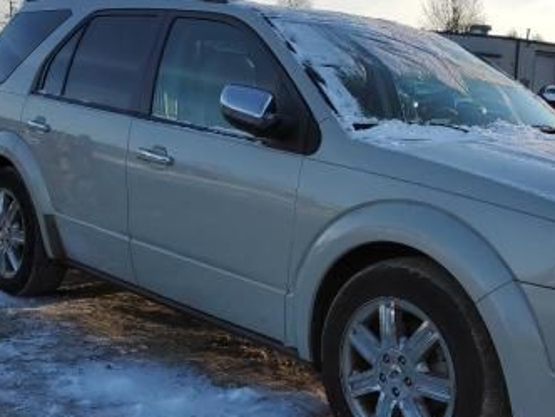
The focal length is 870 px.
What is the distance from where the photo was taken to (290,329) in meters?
3.48

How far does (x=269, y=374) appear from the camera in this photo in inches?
164

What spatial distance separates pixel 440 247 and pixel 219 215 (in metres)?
1.19

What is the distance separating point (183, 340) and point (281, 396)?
0.98m

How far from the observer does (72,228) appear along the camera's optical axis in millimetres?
4805

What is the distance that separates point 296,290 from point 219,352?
1200 millimetres

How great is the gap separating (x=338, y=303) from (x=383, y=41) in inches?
59.6

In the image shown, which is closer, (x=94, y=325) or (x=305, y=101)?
(x=305, y=101)

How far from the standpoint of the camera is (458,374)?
9.24 ft

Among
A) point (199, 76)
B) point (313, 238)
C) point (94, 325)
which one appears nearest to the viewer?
point (313, 238)

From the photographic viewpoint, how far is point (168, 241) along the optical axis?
13.4 ft

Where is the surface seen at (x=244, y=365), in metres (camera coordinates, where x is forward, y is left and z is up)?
(4.28, 0.16, -0.77)

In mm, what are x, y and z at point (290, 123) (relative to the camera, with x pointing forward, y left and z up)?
(3472, -52, 338)

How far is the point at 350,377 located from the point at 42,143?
2.53 meters

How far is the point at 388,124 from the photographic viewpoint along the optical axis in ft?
11.4

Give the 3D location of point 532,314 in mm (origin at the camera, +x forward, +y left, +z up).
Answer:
(2642, -797, -330)

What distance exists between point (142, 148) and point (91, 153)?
0.48 meters

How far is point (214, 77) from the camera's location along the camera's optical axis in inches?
157

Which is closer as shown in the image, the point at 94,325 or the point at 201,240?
the point at 201,240

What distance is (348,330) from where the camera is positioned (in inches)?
126

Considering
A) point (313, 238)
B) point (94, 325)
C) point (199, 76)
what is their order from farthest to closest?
point (94, 325) > point (199, 76) > point (313, 238)

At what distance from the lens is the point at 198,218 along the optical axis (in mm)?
3869

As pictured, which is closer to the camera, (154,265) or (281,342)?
(281,342)
